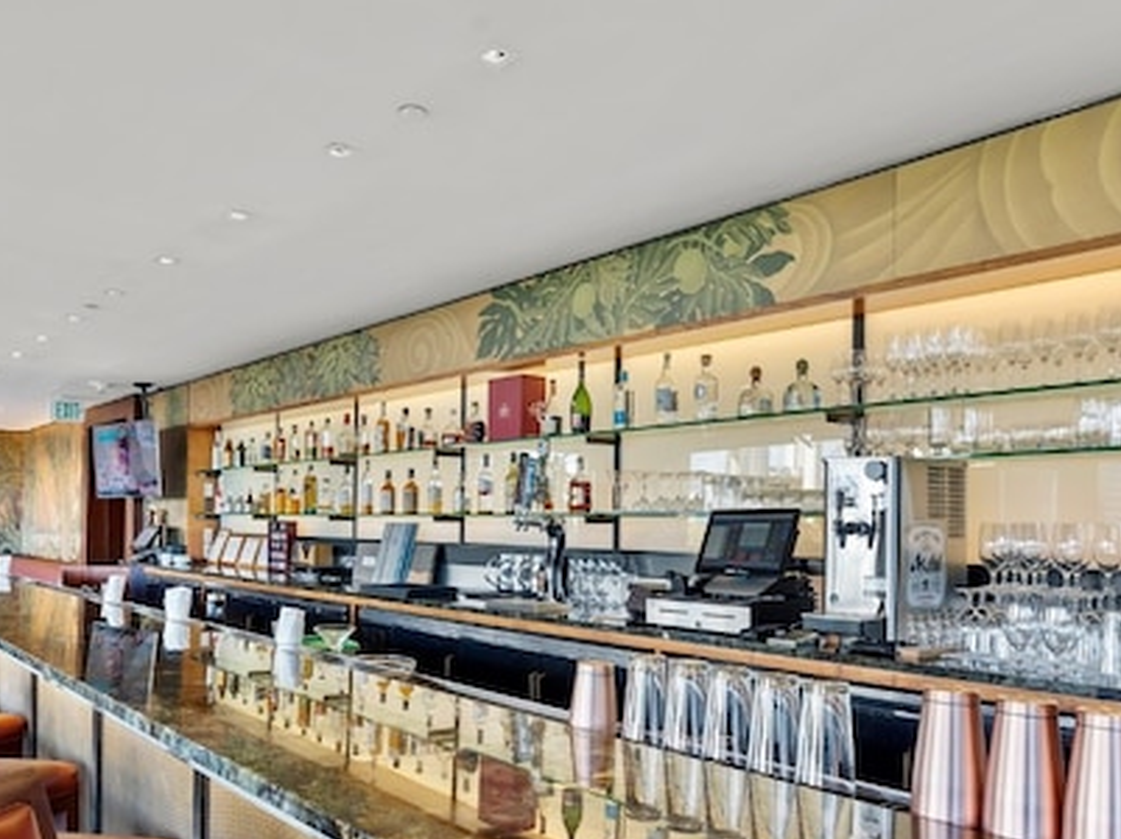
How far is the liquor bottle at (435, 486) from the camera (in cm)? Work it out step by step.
Endpoints: (434, 456), (434, 517)
Actual span: about 40.9 cm
Span in the image = 517 - 456 = 61 px
Focal length: about 1030 px
Depth = focal length * actual span / span in the image = 1030 * 40.9 / 61 = 690.6 cm
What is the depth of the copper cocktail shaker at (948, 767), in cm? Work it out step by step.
Endpoints: (953, 688), (944, 825)
Actual span: about 16.7 cm
Span in the image = sqrt((953 - 944)^2 + (825 - 688)^2) = 137 px
Depth = focal length * actual span / span in the image = 1030 * 16.7 / 137 = 125.6 cm
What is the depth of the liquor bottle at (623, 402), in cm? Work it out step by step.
Endpoints: (627, 369), (621, 430)
Actual span: about 32.4 cm
Span in the image = sqrt((627 - 621)^2 + (430 - 369)^2) = 61 px
Depth = focal length * actual span / span in the image = 1030 * 32.4 / 61 = 547.1 cm
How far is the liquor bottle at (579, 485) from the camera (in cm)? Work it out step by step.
Endpoints: (579, 455), (579, 515)
Actual span: about 32.0 cm
Span in the image = 515 - 455 = 60 px
Depth = focal length * actual span / span in the image = 1030 * 32.0 / 60 = 549.3 cm
